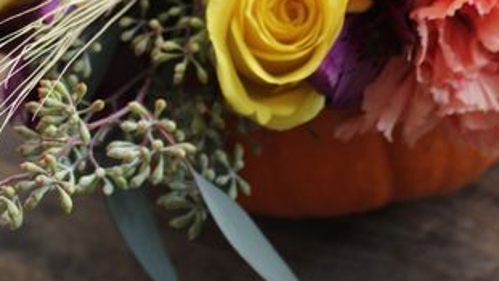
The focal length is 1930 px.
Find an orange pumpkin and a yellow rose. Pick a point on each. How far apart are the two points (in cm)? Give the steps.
Orange pumpkin: pixel (353, 171), depth: about 57.0 cm
Yellow rose: pixel (279, 5), depth: about 51.0 cm
Gap across the image: about 5.7 cm
Depth gap = 57.0 - 51.0 = 6.0 cm
Distance = sqrt(gap across the image^2 + depth gap^2) = sqrt(5.7^2 + 6.0^2) = 8.3 cm
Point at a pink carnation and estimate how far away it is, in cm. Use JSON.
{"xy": [485, 15], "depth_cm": 51.4}
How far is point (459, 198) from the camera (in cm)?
61.1
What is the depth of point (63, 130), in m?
0.490
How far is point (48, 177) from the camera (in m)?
0.476
